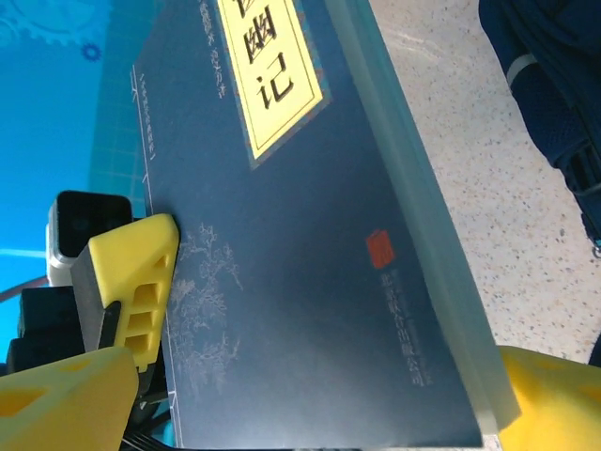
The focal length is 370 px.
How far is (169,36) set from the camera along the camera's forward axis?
159 millimetres

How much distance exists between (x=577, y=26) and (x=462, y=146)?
0.18 meters

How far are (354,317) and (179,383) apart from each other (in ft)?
0.31

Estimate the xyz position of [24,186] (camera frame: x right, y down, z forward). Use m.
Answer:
(-0.422, -0.065, 0.554)

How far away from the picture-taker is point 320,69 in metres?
0.09

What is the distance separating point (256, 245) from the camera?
10.5 cm

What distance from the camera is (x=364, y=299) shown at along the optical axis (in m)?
0.08

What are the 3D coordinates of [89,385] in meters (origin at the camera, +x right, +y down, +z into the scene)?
(-0.044, 0.032, 0.075)

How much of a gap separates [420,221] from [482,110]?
0.35 m

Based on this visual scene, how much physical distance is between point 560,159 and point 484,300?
0.454ft

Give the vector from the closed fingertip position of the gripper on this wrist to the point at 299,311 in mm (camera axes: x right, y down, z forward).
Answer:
(-2, -14, -2)

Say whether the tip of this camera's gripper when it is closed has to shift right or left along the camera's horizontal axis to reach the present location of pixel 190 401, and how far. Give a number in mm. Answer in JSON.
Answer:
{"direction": "left", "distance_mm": 42}

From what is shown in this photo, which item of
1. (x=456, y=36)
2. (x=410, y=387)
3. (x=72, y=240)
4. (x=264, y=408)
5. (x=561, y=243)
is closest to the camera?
(x=410, y=387)

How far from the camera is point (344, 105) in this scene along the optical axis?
8.2cm

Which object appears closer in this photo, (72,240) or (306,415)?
(306,415)

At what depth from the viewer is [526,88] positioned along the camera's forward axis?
0.884ft

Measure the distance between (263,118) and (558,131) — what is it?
239mm

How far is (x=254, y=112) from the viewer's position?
109 mm

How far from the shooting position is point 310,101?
9.1 cm

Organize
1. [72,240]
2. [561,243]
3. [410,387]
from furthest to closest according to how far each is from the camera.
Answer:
[561,243]
[72,240]
[410,387]

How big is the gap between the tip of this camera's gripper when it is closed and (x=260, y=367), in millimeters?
16

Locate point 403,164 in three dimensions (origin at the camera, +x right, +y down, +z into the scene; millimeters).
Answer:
(20, -13, 74)

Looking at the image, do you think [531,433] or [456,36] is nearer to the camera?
[531,433]

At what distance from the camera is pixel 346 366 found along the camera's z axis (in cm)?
7.9

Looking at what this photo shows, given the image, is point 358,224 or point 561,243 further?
point 561,243

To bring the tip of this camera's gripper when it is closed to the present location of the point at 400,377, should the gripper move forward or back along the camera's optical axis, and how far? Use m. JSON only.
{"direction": "back", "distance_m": 0.024}
